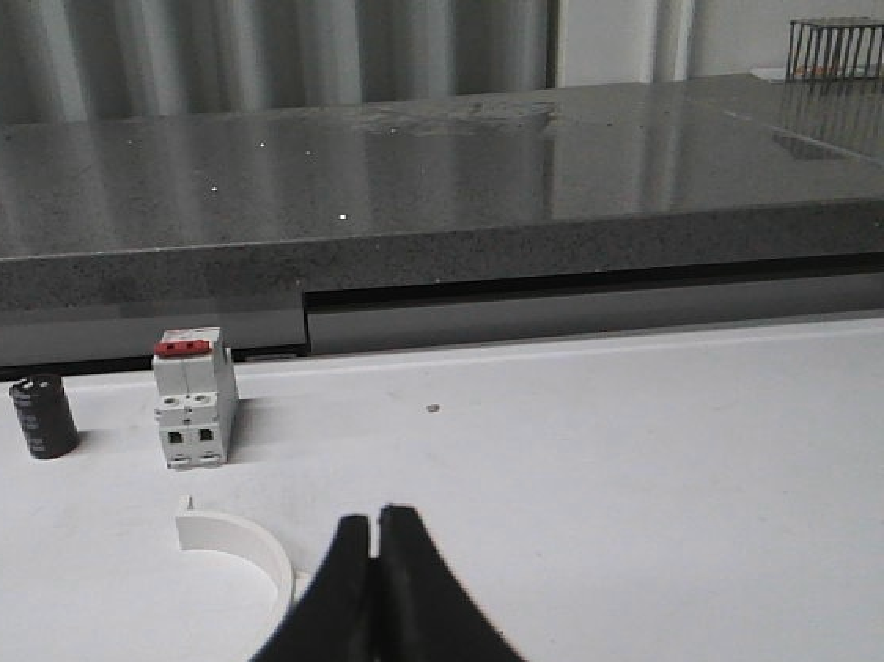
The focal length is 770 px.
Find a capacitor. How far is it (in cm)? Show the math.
Position in the image: (40, 393)
Endpoints: (31, 376), (59, 454)
Apparent span = sqrt((59 - 31)^2 + (454 - 376)^2) = 83 px
True span: about 5.2 cm
Depth = focal length * true span / apparent span = 770 * 5.2 / 83 = 48.2 cm
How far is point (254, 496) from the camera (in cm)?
44.1
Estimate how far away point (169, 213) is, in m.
0.62
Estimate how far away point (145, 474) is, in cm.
47.0
